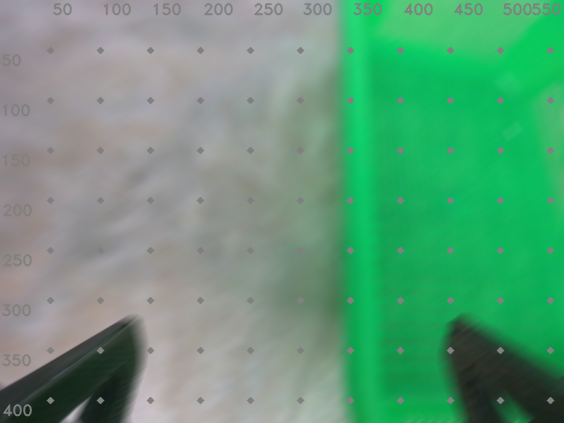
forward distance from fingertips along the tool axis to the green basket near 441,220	18.6 centimetres
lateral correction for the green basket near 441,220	right
